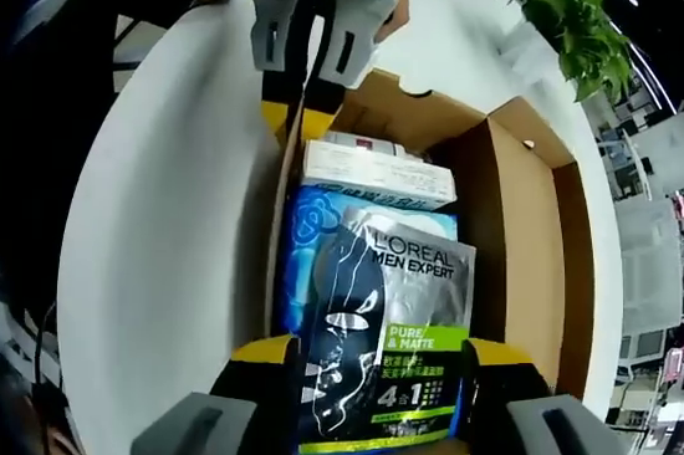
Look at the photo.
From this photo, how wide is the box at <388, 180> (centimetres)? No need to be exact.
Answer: Around 4 cm
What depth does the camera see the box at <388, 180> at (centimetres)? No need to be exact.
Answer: Around 20 cm
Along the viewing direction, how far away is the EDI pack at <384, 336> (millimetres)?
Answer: Around 164 mm
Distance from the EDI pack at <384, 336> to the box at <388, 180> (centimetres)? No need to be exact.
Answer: Around 11 cm
